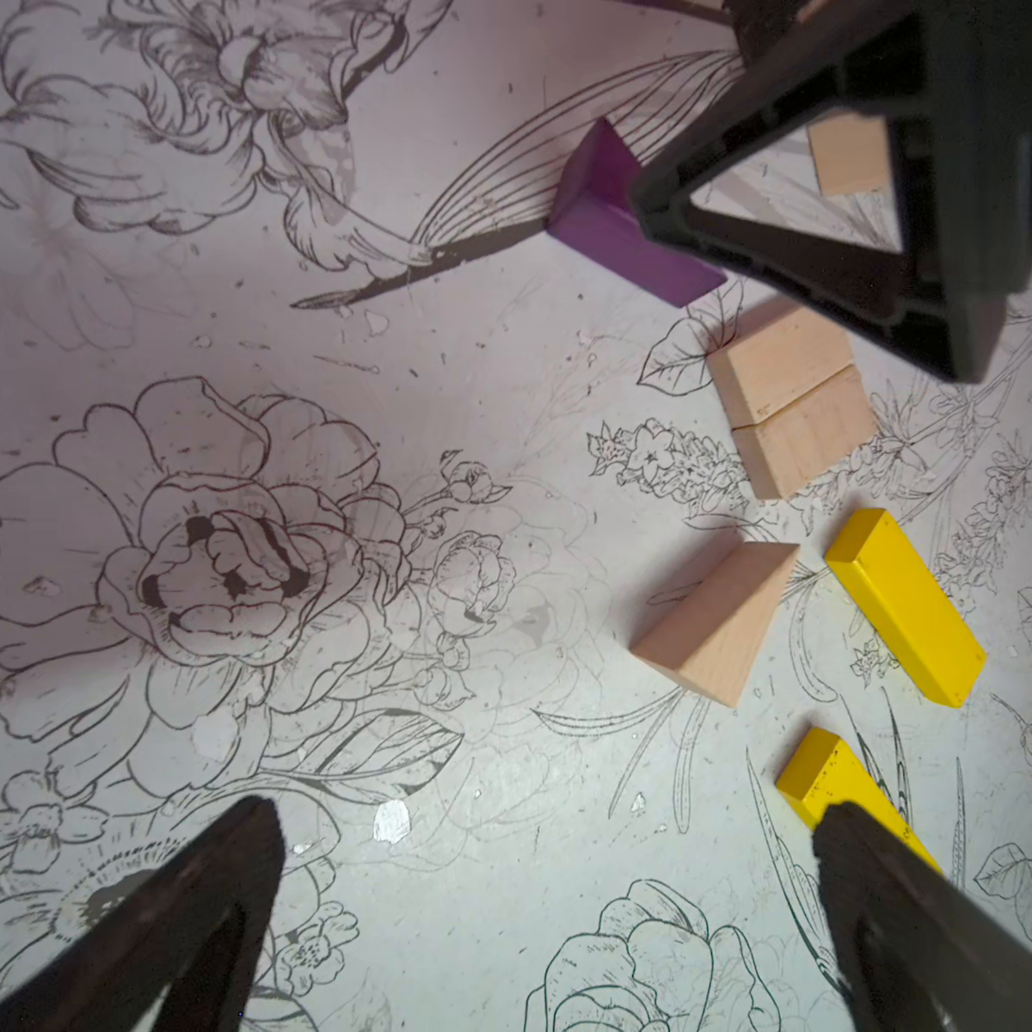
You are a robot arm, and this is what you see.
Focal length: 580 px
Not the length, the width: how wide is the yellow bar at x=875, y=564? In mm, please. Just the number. 34
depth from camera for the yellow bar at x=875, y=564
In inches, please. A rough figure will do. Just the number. 9
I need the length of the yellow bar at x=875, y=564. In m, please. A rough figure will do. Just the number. 0.10
